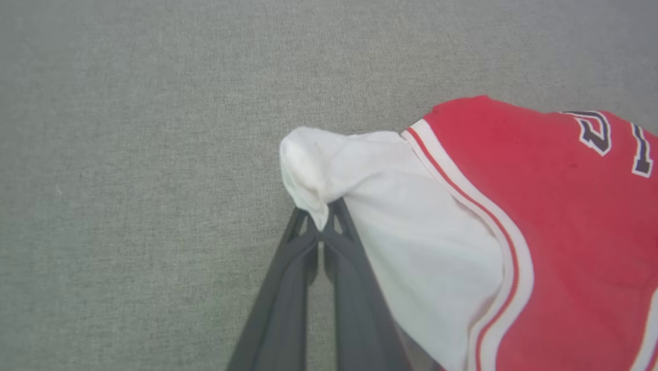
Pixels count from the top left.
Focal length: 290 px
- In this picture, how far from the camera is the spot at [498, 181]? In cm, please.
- About 17.1 cm from the camera.
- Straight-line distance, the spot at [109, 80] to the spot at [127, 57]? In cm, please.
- About 2.3 cm.
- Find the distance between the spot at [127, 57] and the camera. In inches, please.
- Depth: 8.4 in.
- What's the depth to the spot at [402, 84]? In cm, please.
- It's roughly 21.7 cm from the lens.
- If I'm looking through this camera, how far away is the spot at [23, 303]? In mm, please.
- It's about 154 mm away.
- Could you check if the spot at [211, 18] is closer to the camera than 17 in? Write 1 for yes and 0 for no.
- 1
